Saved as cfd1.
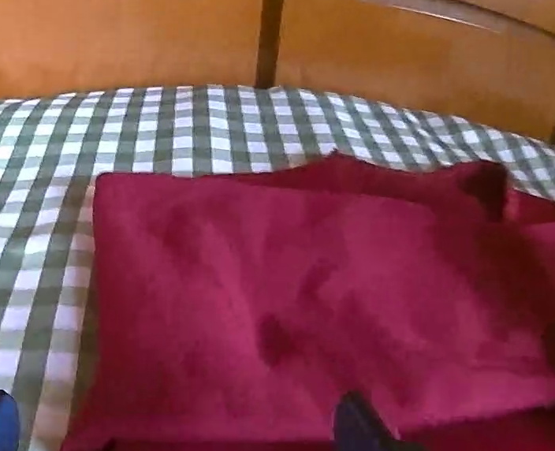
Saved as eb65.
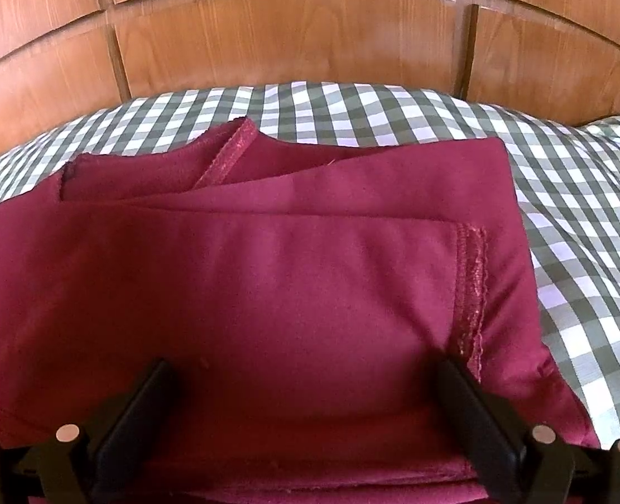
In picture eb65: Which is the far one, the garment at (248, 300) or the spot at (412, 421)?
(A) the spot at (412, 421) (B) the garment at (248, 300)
(B) the garment at (248, 300)
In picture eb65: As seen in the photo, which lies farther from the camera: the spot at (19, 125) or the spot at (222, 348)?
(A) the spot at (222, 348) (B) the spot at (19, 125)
(B) the spot at (19, 125)
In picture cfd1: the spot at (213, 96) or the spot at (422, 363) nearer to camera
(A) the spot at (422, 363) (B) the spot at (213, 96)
(A) the spot at (422, 363)
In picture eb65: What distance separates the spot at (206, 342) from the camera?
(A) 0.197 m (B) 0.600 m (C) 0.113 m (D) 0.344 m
(C) 0.113 m
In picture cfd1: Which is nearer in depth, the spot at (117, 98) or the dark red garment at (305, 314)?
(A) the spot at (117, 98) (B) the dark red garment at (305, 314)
(B) the dark red garment at (305, 314)
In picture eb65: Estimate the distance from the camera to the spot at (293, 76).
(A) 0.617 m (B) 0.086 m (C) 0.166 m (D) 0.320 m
(D) 0.320 m
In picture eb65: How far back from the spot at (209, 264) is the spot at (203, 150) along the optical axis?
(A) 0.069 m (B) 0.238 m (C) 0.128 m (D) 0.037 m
(A) 0.069 m
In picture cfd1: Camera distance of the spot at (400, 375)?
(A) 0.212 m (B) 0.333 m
(A) 0.212 m
